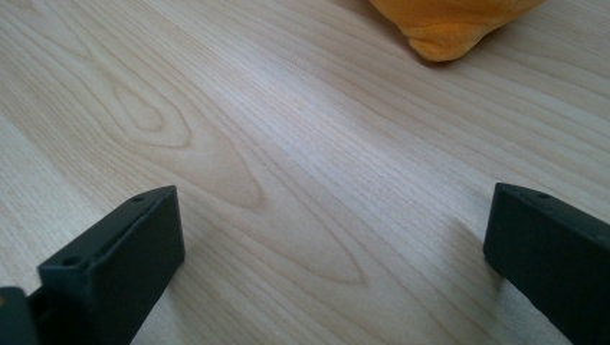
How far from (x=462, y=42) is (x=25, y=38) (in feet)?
0.615

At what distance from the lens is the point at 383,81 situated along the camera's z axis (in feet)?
0.422

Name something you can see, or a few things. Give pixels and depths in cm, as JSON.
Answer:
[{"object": "plush", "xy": [453, 25], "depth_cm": 11.4}]

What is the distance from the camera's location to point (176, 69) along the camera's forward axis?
0.131 metres

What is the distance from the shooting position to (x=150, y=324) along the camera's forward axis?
0.087 m

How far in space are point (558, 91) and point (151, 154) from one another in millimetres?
162

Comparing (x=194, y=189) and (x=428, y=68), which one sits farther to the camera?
(x=428, y=68)

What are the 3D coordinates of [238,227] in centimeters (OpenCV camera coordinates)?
(-2.1, 1.7, 10.0)

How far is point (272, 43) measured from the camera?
0.455 feet

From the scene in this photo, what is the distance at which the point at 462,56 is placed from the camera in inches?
5.31

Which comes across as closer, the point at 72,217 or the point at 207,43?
the point at 72,217

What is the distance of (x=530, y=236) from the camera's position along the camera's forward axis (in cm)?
7.1

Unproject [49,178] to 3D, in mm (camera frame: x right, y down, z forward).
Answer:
(-89, 2, 108)

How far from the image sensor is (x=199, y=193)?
106 mm

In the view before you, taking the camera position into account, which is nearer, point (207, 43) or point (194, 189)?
point (194, 189)

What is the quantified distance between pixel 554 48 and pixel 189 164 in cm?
16.3

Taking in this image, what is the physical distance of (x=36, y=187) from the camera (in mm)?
107

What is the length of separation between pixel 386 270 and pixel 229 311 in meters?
0.048
